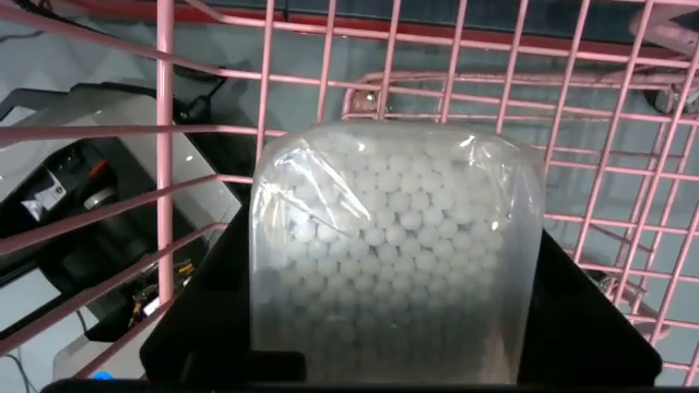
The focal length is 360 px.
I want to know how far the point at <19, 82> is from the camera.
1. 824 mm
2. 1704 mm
1
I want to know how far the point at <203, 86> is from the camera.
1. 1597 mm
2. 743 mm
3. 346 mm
2
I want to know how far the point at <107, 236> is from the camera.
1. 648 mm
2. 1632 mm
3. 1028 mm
1
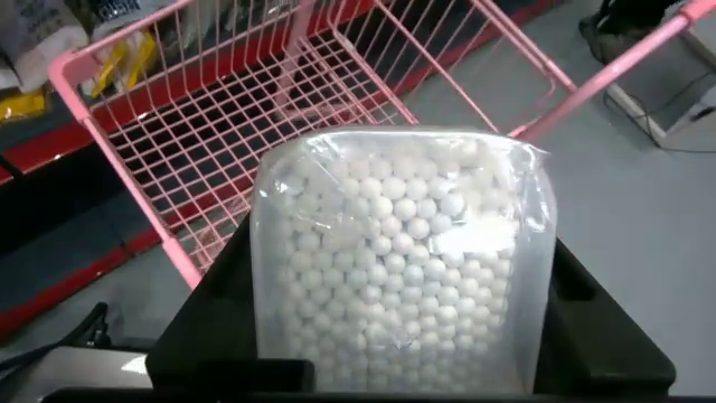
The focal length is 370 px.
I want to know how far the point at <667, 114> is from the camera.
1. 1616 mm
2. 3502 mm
1
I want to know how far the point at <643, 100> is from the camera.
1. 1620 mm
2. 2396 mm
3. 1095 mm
1
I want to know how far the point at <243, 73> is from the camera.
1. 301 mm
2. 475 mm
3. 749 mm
3
